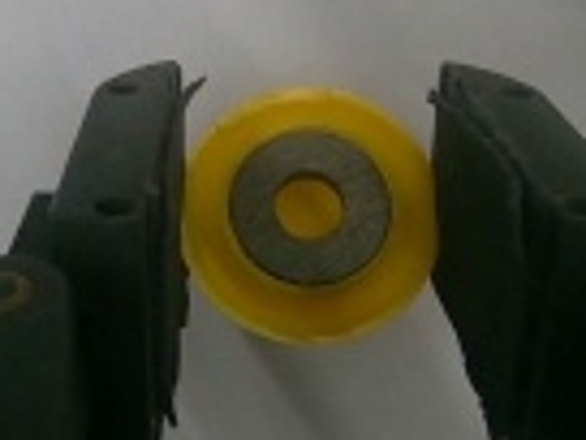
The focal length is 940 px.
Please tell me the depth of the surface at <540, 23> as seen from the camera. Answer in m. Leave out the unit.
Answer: 0.131
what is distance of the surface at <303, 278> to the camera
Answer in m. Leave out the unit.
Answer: 0.089
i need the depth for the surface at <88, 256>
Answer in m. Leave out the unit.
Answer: 0.073
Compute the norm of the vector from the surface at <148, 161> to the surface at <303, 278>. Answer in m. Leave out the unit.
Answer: 0.019
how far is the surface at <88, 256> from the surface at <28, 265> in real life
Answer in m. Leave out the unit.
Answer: 0.005
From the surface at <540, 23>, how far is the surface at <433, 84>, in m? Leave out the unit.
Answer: 0.017
